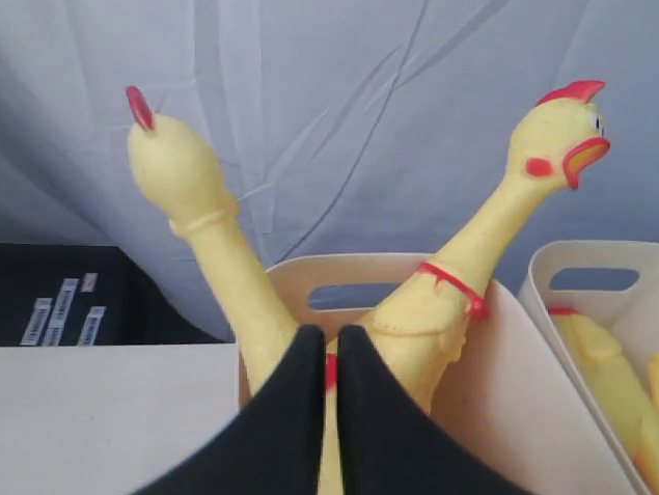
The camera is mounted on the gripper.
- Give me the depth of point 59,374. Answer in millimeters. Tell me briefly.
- Roughly 403mm.
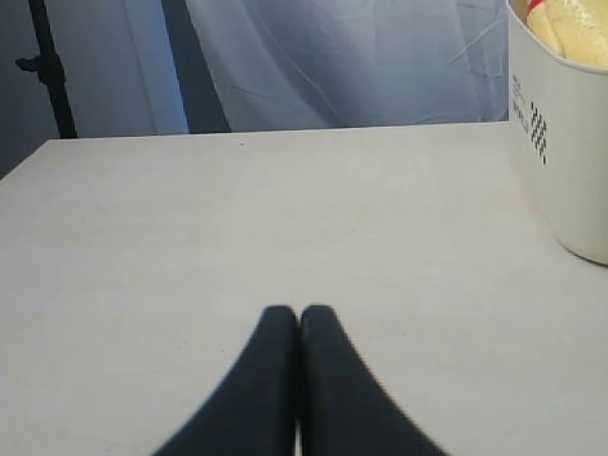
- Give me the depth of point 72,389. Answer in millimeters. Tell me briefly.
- Roughly 397mm.
